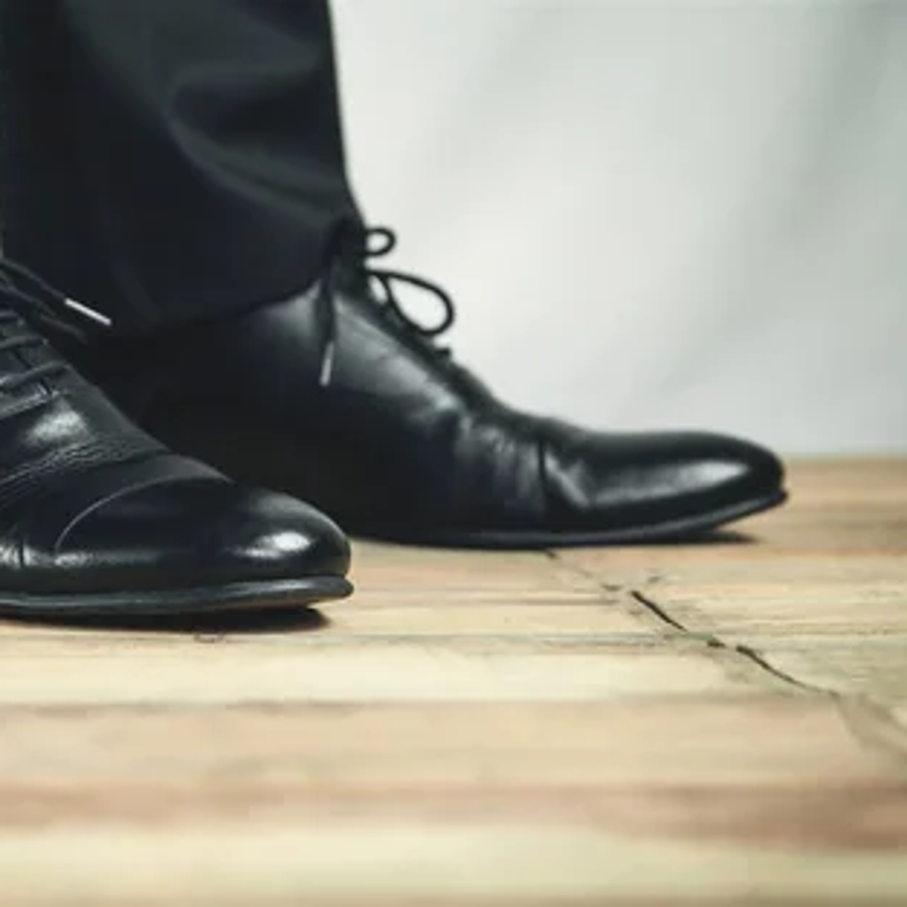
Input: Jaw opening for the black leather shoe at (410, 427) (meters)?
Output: It measures about 0.102 meters.
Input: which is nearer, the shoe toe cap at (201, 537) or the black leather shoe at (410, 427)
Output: The shoe toe cap, by the look of it.
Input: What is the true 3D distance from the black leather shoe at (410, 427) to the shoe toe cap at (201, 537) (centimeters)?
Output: roughly 24.8 centimeters
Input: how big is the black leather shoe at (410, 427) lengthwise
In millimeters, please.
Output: 291 millimeters.
